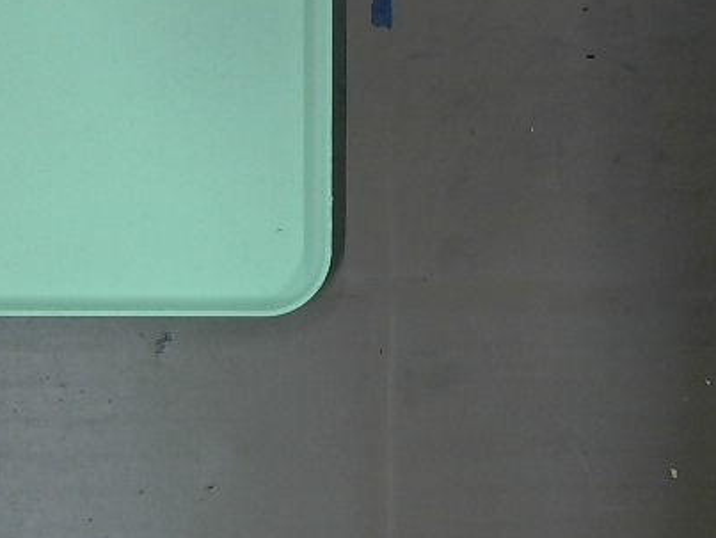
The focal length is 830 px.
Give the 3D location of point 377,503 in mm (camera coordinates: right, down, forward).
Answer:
(11, 127, 439)

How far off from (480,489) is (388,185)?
0.171 metres

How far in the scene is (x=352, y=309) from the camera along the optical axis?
436mm

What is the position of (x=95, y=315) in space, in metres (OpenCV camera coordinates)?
(-0.138, 0.024, 0.428)

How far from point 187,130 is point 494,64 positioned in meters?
0.162

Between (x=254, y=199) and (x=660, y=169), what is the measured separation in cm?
21.3

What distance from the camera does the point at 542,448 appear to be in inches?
17.42

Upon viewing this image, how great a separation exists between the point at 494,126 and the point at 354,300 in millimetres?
116

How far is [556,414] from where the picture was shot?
442 mm

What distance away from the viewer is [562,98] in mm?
439

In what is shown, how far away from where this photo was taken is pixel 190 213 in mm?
431

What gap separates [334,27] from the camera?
0.431 meters

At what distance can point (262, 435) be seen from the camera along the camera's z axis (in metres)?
0.435

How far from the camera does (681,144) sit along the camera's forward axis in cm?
44.2

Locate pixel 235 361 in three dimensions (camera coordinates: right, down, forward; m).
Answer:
(-0.065, 0.049, 0.434)

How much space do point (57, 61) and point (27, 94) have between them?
2.3 cm

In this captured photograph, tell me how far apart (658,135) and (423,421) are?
0.194m

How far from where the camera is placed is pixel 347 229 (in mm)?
435
